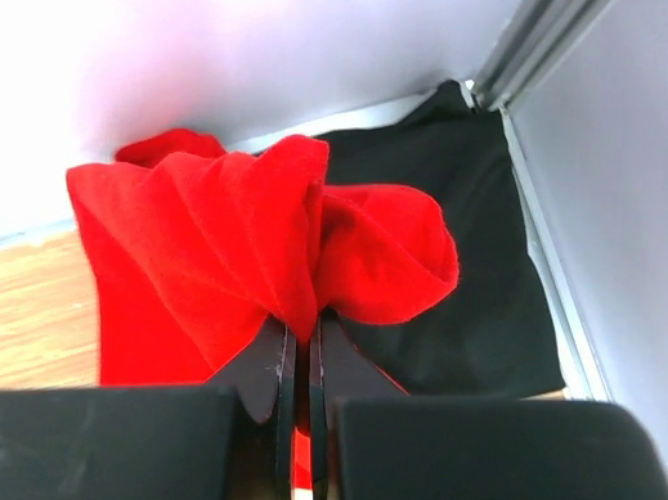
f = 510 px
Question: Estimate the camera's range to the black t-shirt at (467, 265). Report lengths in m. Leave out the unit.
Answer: 0.346

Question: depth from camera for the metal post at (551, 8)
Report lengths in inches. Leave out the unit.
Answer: 11.2

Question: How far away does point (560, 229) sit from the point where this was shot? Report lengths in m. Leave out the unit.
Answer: 0.373

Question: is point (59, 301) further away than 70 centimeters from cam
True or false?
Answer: False

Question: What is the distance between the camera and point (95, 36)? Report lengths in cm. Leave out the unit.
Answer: 20.6

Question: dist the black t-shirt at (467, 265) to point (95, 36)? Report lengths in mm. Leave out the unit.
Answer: 257

